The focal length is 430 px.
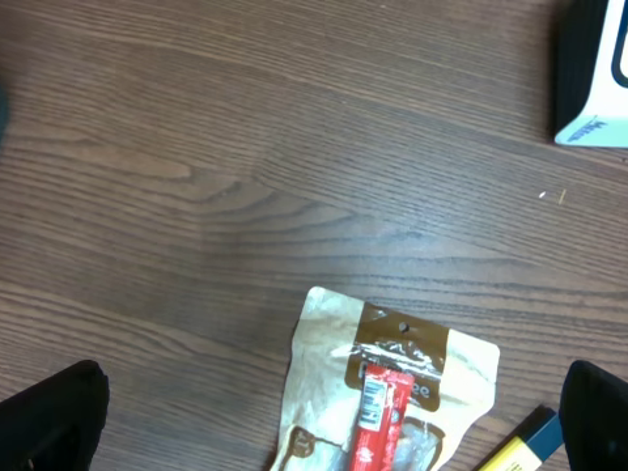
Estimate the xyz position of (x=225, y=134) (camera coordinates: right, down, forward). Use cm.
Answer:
(-6.9, -8.0, 33.7)

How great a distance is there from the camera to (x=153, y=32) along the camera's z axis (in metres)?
0.341

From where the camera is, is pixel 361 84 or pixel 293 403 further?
pixel 361 84

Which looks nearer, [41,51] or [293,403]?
[293,403]

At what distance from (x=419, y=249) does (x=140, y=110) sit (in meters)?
0.245

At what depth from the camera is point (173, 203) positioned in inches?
13.19

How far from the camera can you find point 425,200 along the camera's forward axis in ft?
1.090

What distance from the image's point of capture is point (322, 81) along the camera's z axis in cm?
33.7

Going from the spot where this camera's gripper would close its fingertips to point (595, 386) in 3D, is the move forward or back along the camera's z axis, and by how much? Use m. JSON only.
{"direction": "back", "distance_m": 0.019}

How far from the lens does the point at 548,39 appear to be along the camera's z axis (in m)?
0.337

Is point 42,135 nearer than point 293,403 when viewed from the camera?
No

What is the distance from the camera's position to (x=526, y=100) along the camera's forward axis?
335 mm

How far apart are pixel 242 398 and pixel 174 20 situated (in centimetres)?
30.3

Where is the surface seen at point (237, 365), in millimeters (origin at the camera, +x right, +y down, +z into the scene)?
(-59, 100, 329)

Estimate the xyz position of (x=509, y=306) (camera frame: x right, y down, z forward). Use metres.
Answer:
(0.154, 0.056, 0.328)

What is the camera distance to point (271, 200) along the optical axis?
1.095ft

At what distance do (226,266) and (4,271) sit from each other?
173 millimetres

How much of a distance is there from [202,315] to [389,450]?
16.8 cm

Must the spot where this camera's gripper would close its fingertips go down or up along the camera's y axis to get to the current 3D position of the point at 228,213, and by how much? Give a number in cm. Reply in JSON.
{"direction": "up", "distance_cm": 5.1}

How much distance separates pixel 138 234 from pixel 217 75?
0.461 feet

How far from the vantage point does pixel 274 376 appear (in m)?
0.328

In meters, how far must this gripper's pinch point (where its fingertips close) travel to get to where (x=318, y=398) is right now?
0.228

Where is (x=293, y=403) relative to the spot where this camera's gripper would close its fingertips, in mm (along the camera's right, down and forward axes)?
(-17, 91, 221)

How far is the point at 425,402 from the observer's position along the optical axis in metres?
0.298

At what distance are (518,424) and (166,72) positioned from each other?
0.392 metres
